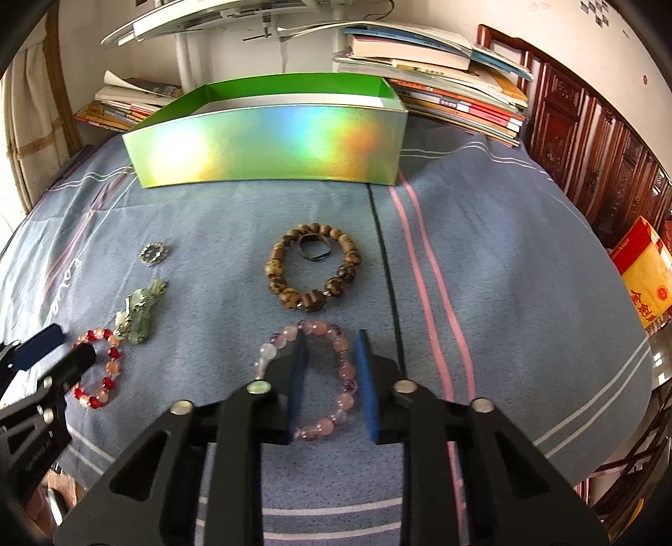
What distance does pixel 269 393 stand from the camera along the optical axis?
7.3cm

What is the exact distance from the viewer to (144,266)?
0.161 metres

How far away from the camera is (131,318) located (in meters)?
0.124

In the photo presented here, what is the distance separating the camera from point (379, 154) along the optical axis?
0.197 meters

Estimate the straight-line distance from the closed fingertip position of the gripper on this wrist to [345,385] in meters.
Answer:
0.022

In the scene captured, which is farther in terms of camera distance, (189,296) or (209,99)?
(209,99)

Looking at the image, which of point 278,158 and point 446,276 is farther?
point 278,158

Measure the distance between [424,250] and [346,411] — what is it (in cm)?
11.9

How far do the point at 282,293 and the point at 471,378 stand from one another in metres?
0.115

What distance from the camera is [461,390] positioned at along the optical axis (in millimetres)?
113

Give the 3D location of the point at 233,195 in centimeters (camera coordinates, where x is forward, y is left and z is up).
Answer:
(21.3, 8.9, 7.0)

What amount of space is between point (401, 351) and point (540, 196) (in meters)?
0.289

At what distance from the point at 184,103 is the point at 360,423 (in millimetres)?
406

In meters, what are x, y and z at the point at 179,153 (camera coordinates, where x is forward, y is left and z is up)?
(0.196, 0.146, 0.113)

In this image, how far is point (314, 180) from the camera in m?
0.225

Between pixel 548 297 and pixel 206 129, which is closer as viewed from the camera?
pixel 548 297

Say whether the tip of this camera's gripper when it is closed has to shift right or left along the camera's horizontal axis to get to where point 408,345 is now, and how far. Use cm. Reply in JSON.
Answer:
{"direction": "right", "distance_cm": 4.0}

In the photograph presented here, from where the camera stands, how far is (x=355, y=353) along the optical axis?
12.3 cm

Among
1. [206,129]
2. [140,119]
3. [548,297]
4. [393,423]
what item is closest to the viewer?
[393,423]

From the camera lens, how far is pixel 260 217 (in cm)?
19.3

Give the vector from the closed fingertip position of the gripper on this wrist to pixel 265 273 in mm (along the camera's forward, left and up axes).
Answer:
(23, 41, 36)

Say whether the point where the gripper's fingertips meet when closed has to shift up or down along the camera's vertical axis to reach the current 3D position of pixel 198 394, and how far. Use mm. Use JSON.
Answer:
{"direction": "down", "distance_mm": 26}

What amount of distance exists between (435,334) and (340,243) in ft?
0.275

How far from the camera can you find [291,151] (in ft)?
0.652

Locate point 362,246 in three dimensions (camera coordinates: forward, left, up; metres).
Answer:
(0.174, -0.020, 0.018)

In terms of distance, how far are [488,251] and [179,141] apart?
0.282 meters

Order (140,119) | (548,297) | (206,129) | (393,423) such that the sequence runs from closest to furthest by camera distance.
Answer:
(393,423) < (548,297) < (206,129) < (140,119)
